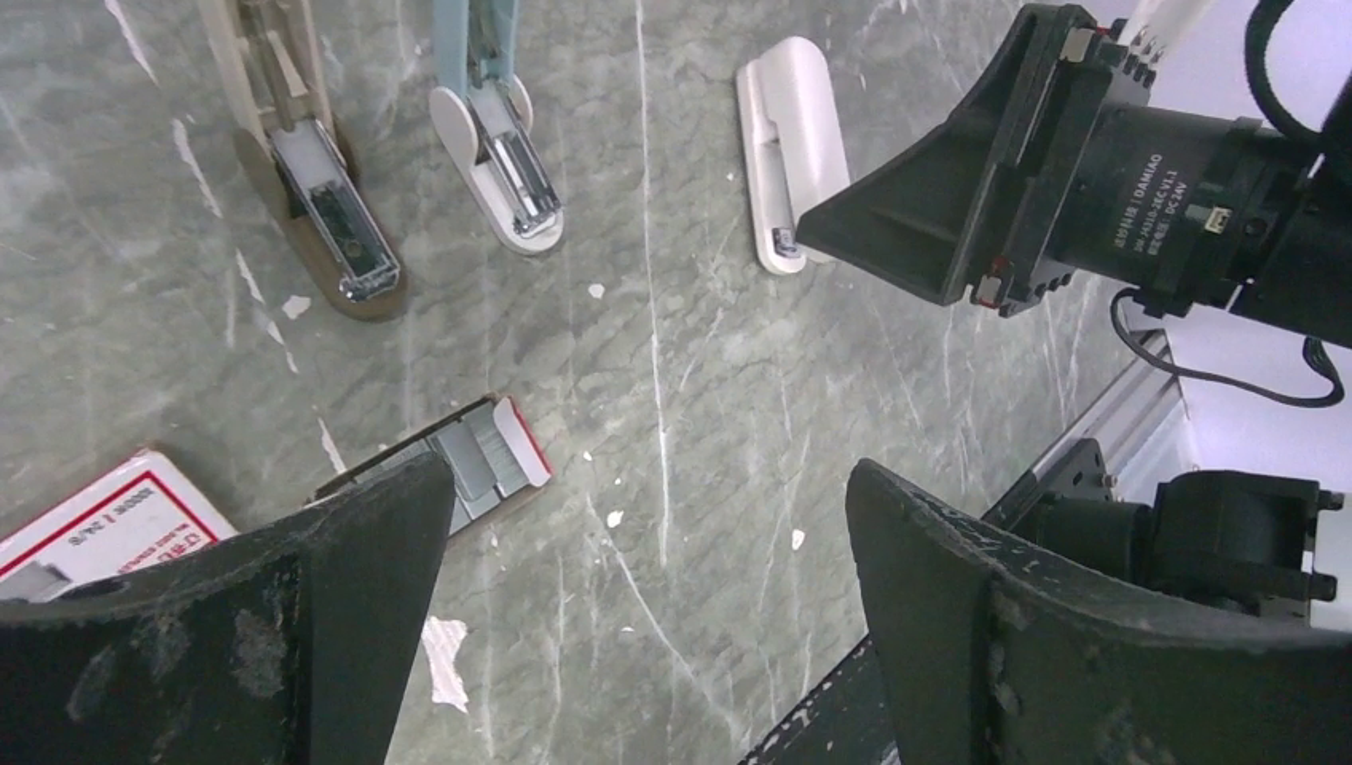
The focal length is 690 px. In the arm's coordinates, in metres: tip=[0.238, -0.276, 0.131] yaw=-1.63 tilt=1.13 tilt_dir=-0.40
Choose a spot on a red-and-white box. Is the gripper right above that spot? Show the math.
Red-and-white box: pixel (137, 518)
Going straight down, the gripper lands at: (470, 468)
Gap right in the image ≈ -0.091 m
Gap up in the image ≈ -0.015 m
Image right, in the arm's axes = (cos(yaw), sin(yaw)) = (cos(-1.63), sin(-1.63)) = (-0.059, -0.998)
Image up, in the arm's axes = (-sin(yaw), cos(yaw)) = (0.998, -0.059)
Move = gap right × image right + gap up × image up = -0.091 × (-0.059, -0.998) + (-0.015) × (0.998, -0.059) = (-0.010, 0.092) m
New position = tip + move = (0.238, -0.276) + (-0.010, 0.092) = (0.228, -0.184) m
Length of the move = √((-0.010)² + 0.092²) = 0.093 m
Lined up (within 0.02 m)? 0.093 ≥ 0.02, so no
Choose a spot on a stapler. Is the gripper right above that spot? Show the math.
Stapler: pixel (294, 152)
Going straight down, the gripper lands at: (470, 468)
Gap right in the image ≈ -0.063 m
Gap up in the image ≈ 0.092 m
Image right, in the arm's axes = (cos(yaw), sin(yaw)) = (cos(-1.63), sin(-1.63)) = (-0.059, -0.998)
Image up, in the arm's axes = (-sin(yaw), cos(yaw)) = (0.998, -0.059)
Move = gap right × image right + gap up × image up = -0.063 × (-0.059, -0.998) + 0.092 × (0.998, -0.059) = (0.096, 0.057) m
New position = tip + move = (0.238, -0.276) + (0.096, 0.057) = (0.334, -0.219) m
Length of the move = √(0.096² + 0.057²) = 0.112 m
Lined up (within 0.02 m)? 0.112 ≥ 0.02, so no
